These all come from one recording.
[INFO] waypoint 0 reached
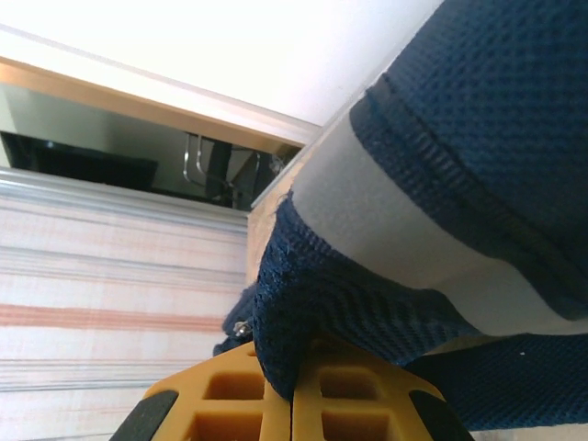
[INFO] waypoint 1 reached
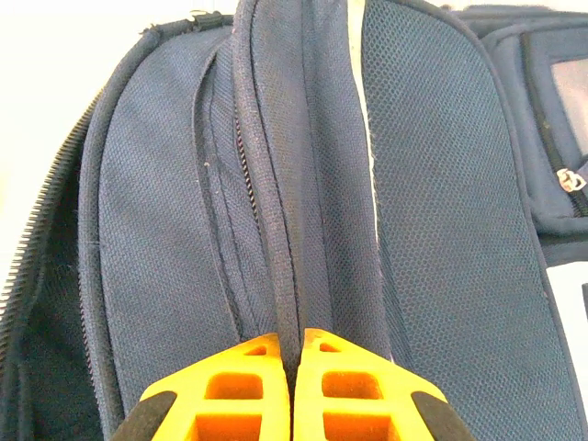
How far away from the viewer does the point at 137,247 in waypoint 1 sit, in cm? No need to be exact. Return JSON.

{"answer_cm": 11}

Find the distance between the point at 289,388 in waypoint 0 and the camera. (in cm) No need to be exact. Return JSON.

{"answer_cm": 6}

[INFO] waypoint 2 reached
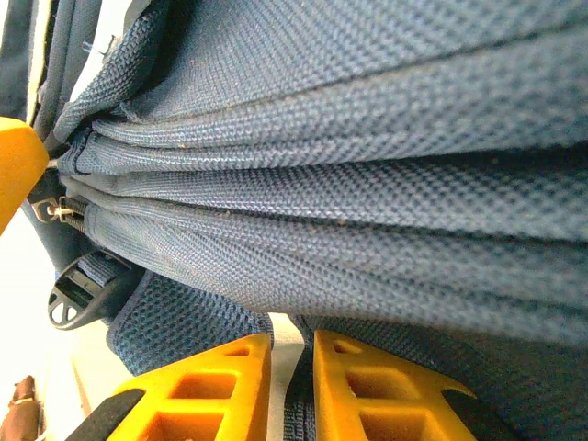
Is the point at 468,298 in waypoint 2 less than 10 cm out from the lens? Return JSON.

{"answer": true}

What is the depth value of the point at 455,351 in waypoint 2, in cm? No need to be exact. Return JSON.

{"answer_cm": 7}

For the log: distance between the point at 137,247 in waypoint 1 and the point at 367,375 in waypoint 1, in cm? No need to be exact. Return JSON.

{"answer_cm": 8}

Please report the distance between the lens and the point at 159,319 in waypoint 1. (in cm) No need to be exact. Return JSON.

{"answer_cm": 11}

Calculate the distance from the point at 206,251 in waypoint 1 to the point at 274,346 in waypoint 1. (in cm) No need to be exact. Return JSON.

{"answer_cm": 4}

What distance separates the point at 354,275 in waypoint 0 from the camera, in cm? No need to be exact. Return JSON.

{"answer_cm": 7}

